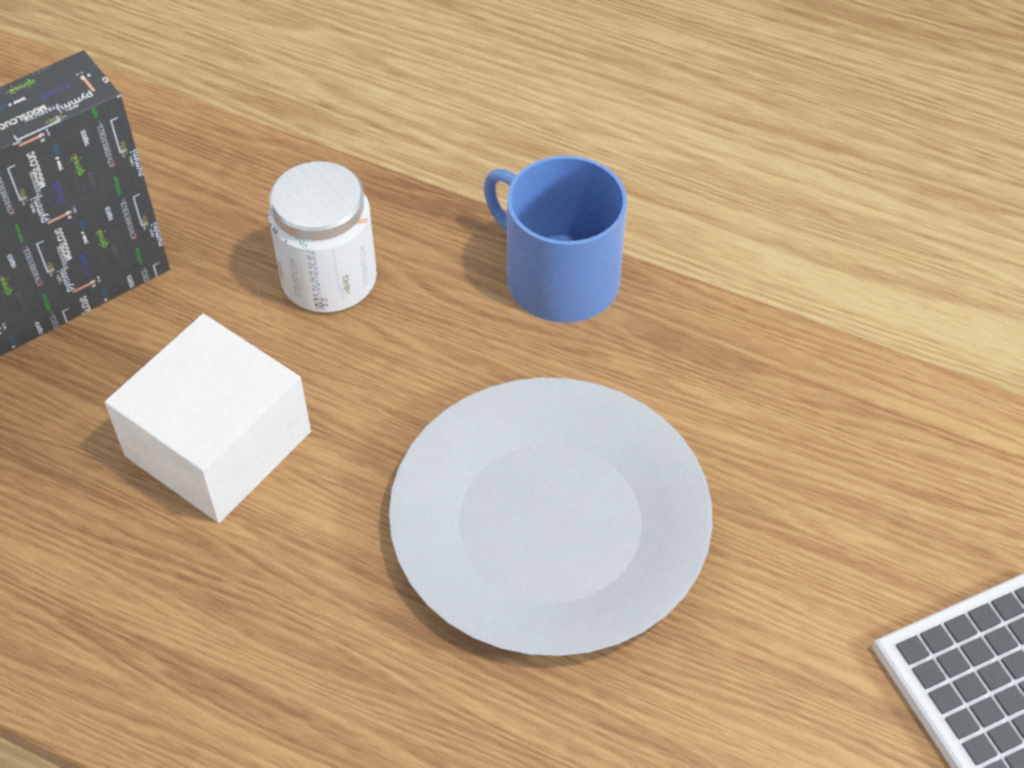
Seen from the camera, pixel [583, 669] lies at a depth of 1.01 m.
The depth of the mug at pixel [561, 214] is 1.21 m.
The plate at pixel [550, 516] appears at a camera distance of 1.08 m.
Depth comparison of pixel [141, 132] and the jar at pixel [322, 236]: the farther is pixel [141, 132].
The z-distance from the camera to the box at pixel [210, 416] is 1.05 m.
